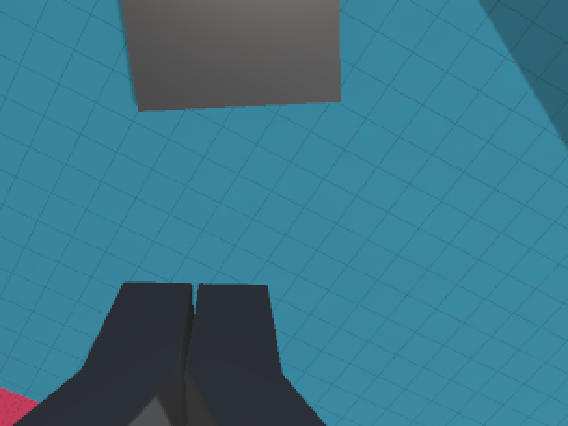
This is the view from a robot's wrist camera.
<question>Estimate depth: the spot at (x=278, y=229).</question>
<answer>Roughly 33.3cm.</answer>
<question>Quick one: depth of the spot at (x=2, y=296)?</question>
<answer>Roughly 35.3cm.</answer>
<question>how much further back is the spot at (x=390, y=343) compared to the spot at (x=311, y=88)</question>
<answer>Roughly 7.1cm.</answer>
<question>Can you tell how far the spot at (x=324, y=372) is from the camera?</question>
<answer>Roughly 37.6cm.</answer>
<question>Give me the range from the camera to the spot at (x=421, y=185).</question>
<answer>Roughly 32.1cm.</answer>
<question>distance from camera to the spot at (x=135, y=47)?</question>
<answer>Roughly 28.6cm.</answer>
